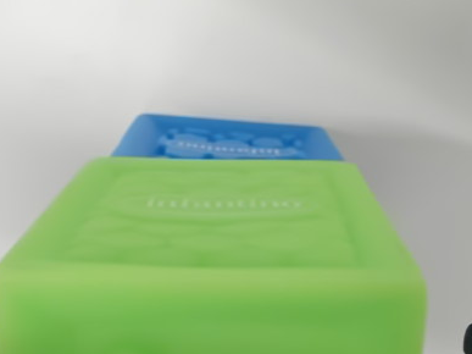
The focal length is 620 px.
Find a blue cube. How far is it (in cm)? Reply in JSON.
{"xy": [154, 136], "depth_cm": 15.7}
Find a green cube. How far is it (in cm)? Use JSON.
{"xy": [198, 313], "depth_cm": 7.8}
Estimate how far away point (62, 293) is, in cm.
7.7
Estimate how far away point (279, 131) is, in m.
0.170
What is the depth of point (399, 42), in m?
0.168
